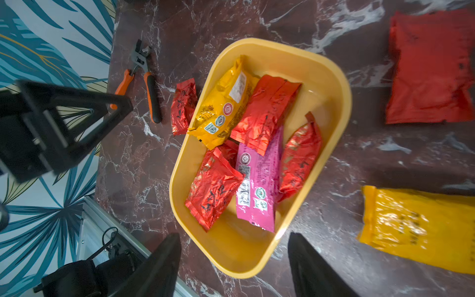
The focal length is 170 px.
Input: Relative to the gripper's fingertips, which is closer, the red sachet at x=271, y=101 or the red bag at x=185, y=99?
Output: the red sachet
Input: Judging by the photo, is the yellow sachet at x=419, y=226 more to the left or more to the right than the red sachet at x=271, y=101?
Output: right
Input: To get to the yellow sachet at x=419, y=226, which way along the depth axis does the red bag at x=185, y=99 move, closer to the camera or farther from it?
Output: closer
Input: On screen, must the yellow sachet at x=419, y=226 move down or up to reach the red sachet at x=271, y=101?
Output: up
